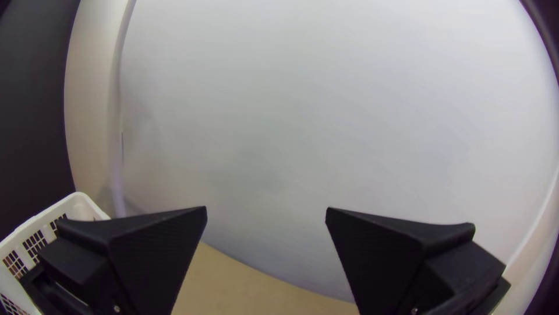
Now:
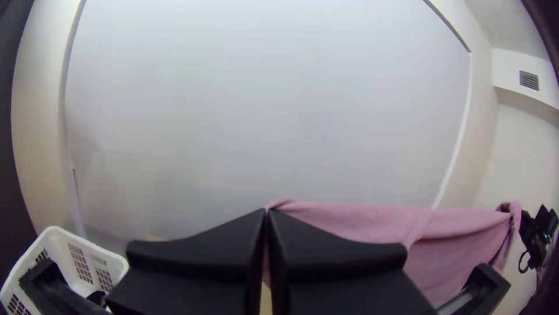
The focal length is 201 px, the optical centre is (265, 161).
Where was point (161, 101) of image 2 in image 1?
[243, 72]
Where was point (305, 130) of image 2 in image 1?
[430, 162]
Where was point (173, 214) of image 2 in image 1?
[228, 222]
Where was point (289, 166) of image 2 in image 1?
[396, 204]
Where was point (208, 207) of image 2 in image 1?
[276, 228]
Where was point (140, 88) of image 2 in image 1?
[216, 51]
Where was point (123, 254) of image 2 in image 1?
hidden
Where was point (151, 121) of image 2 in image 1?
[224, 97]
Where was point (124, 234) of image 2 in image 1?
hidden
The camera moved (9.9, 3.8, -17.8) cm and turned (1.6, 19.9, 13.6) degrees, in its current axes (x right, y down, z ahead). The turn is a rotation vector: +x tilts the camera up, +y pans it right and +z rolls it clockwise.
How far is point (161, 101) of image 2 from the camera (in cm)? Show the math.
In image 1: (243, 72)
Lens distortion: too large to triangulate
Depth by eye ≈ 51.9 cm
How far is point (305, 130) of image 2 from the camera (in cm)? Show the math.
In image 1: (430, 162)
Lens distortion: too large to triangulate
Depth by eye ≈ 61.7 cm
